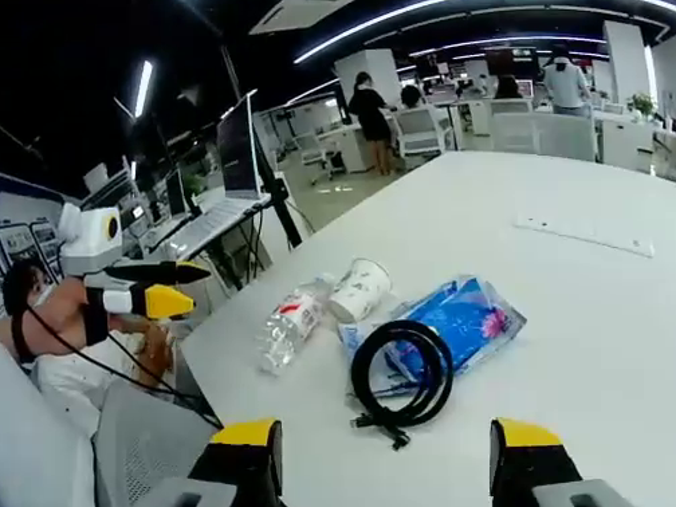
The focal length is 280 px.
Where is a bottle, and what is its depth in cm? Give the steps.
Position in the image: (294, 318)
Edge pixels: (275, 310), (309, 334)
Size in pixels = √((309 − 275)² + (334 − 310)²) = 42 px
Physical size ≈ 5.8 cm
Depth = focal length × physical size ÷ size in pixels = 280 × 5.8 ÷ 42 = 38.7 cm
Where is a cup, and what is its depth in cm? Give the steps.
Position in the image: (366, 283)
Edge pixels: (335, 317), (380, 265)
Size in pixels = √((380 − 335)² + (317 − 265)²) = 69 px
Physical size ≈ 9.4 cm
Depth = focal length × physical size ÷ size in pixels = 280 × 9.4 ÷ 69 = 38.1 cm
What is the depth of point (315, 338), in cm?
40.3
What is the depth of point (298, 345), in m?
0.384
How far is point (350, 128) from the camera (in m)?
3.749
